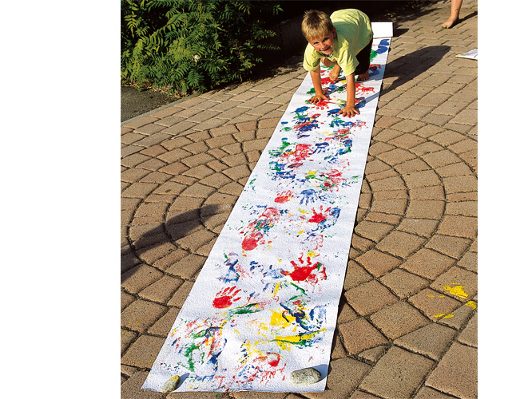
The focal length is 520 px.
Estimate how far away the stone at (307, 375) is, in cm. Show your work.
Edge pixels: (289, 378), (321, 374)
True span ≈ 12.8 cm
Apparent span = √((321 - 289)² + (378 - 374)²) = 32 px
Depth = focal length × true span / apparent span = 520 × 12.8 / 32 = 208.0 cm
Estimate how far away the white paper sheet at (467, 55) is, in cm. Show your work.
Edge pixels: (455, 55), (477, 58)
True span ≈ 23.8 cm
Apparent span = √((477 - 455)² + (58 - 55)²) = 22 px
Depth = focal length × true span / apparent span = 520 × 23.8 / 22 = 562.5 cm
